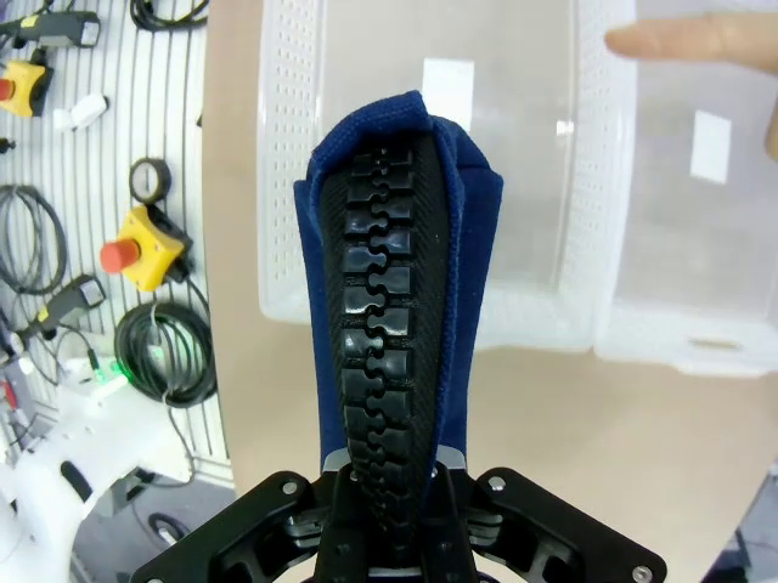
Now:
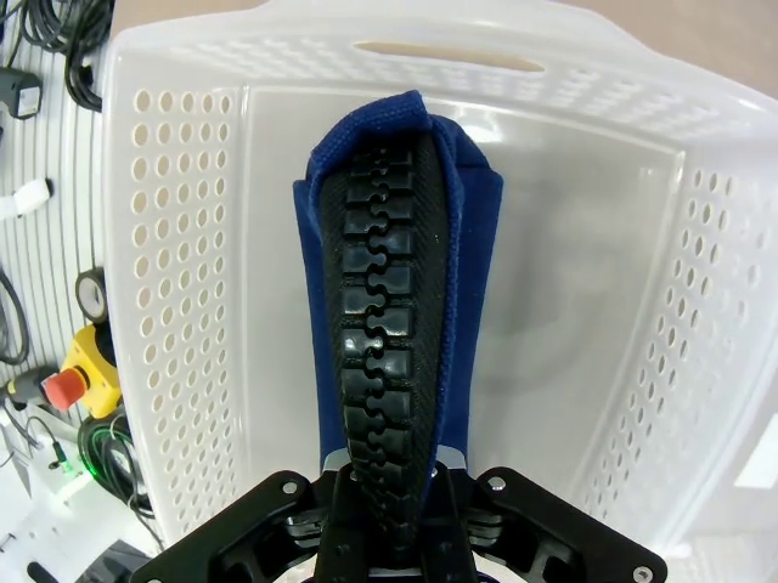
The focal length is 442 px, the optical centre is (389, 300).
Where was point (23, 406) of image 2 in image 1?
[54, 333]
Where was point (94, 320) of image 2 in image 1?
[145, 201]
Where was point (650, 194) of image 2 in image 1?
out of view
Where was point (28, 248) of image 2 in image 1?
[76, 164]
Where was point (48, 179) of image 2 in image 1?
[104, 95]
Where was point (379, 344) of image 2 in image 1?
moved
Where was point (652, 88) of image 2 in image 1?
out of view
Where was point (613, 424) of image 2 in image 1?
[577, 108]
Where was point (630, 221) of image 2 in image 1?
out of view
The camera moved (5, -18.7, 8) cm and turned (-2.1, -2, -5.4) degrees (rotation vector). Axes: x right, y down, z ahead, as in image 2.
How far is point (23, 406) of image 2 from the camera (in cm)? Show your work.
Same point in image 1: (54, 333)
Lens distortion: too large to triangulate
Depth: about 51.9 cm
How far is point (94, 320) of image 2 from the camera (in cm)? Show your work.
Same point in image 1: (145, 201)
Lens distortion: too large to triangulate
Depth: about 40.4 cm
